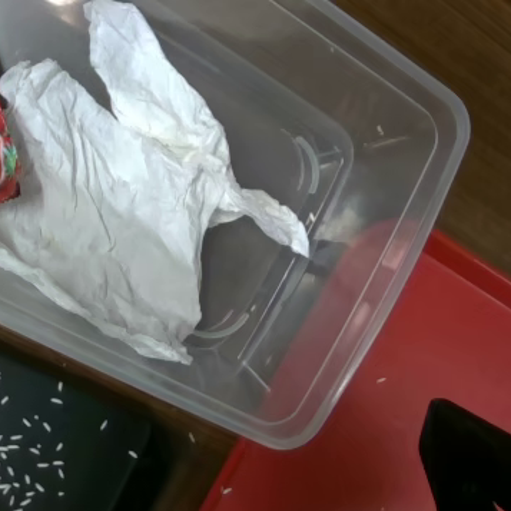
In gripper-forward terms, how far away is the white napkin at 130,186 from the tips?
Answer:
0.190 metres.
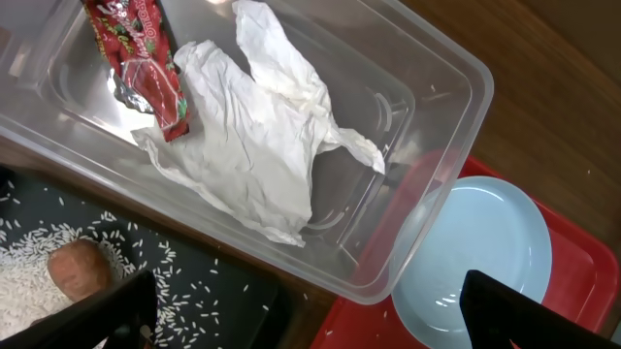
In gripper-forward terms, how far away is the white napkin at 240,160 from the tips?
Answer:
0.180 metres.
